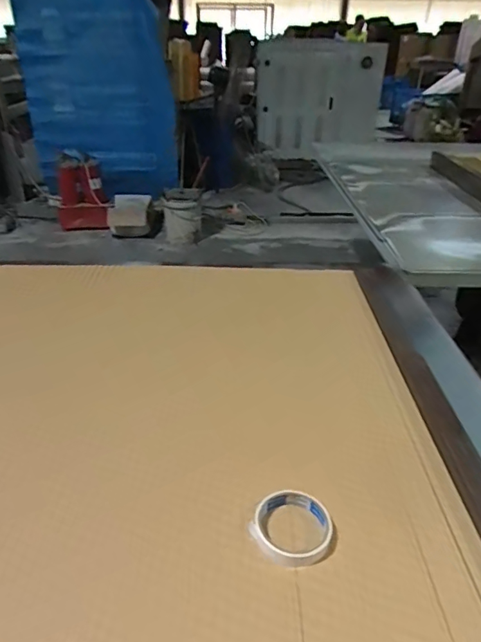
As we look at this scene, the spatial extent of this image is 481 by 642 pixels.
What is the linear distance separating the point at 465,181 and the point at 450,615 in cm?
196.5

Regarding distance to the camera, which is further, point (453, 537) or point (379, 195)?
point (379, 195)

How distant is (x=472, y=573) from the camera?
19.93 inches

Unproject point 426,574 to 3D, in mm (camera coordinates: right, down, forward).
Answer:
(202, 276, 505)

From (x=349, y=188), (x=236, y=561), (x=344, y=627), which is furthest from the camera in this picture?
(x=349, y=188)

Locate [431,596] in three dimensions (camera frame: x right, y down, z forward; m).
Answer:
(0.200, 0.289, 0.488)

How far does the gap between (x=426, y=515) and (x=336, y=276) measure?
2.217 feet

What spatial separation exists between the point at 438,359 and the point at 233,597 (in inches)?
23.91

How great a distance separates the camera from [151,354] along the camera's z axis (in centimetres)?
76.1

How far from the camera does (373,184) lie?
2.07m

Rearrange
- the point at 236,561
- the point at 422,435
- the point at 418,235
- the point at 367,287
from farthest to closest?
the point at 418,235
the point at 367,287
the point at 422,435
the point at 236,561

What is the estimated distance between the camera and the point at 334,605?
0.49 m

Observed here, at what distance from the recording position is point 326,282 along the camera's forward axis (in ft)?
3.76

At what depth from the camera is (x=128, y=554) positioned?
53.0cm

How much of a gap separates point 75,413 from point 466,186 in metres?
1.97

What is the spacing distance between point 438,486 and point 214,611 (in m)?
0.32

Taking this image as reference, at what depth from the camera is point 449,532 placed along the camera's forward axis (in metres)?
0.55

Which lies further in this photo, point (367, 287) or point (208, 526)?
point (367, 287)

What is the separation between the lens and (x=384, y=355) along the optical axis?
2.615 ft

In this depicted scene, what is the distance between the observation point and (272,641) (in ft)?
1.51

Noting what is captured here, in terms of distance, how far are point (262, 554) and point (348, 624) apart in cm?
11.0

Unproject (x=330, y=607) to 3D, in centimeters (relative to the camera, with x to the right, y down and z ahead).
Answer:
(9.5, 30.0, 48.7)

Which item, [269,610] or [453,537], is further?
[453,537]
